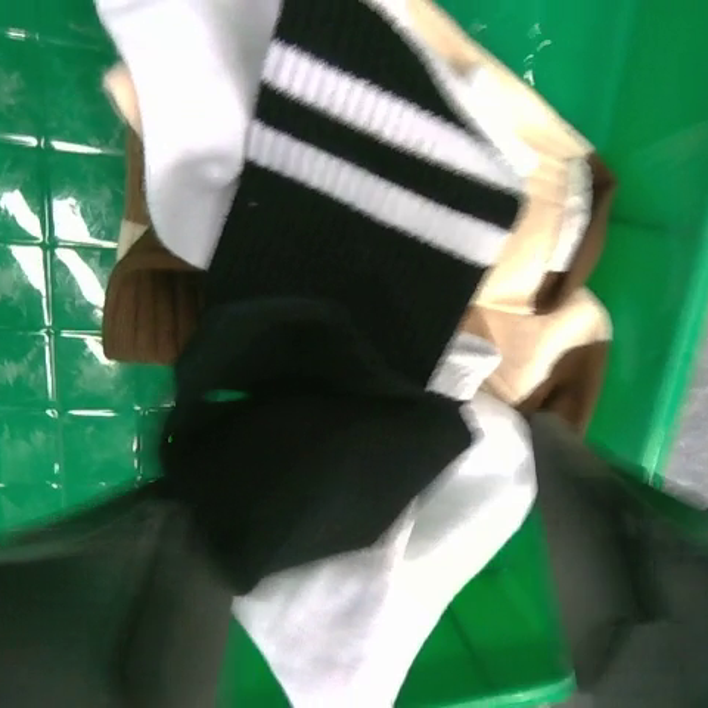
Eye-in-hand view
the green tray seen at (11, 221) fingertip range - 0.128 m
the socks seen at (365, 192) fingertip range - 0.059 m
